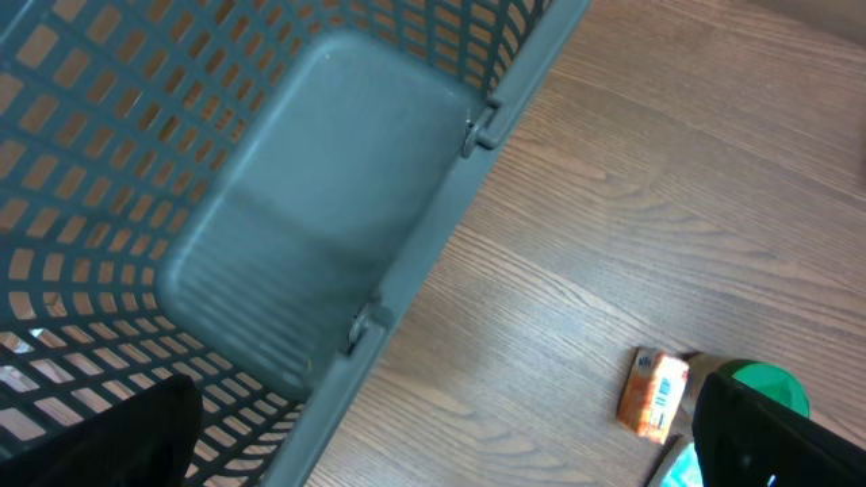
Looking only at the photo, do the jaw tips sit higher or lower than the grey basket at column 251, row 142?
lower
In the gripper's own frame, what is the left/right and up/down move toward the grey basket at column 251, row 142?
left: 7.7 in, down: 1.4 in
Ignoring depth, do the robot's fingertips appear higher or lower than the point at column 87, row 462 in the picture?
higher
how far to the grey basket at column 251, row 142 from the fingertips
approximately 17.3 in
